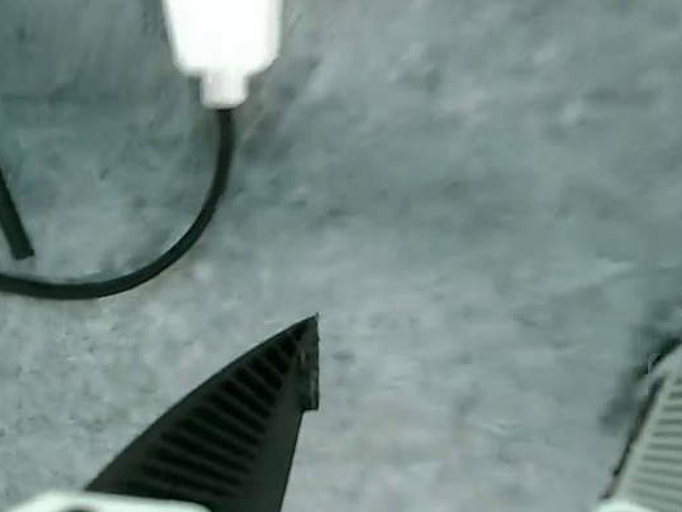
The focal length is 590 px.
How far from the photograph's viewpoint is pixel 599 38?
13.9 centimetres

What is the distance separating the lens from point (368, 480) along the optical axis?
165 mm

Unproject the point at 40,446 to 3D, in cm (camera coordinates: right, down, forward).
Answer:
(-8.7, 5.5, 17.2)

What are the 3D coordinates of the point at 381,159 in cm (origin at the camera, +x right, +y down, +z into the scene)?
(1.0, -2.4, 14.8)

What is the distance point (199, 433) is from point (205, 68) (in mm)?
75

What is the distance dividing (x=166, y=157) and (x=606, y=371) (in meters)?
0.127

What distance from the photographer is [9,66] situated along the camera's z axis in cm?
15.1

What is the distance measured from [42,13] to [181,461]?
121 mm

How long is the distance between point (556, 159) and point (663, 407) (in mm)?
68

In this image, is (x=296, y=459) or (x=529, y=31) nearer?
(x=529, y=31)

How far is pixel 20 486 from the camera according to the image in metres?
0.174

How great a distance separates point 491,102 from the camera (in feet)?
0.470

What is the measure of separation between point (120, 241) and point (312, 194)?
0.054 meters

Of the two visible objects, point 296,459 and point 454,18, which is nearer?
point 454,18

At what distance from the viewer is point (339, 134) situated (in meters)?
0.147

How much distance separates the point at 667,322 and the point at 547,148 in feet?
0.179

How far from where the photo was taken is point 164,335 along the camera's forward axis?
16.2 centimetres

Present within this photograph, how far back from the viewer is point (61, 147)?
0.506 ft

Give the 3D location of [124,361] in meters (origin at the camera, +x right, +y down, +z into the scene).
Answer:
(-0.060, 0.029, 0.164)

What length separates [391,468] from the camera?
0.539 feet
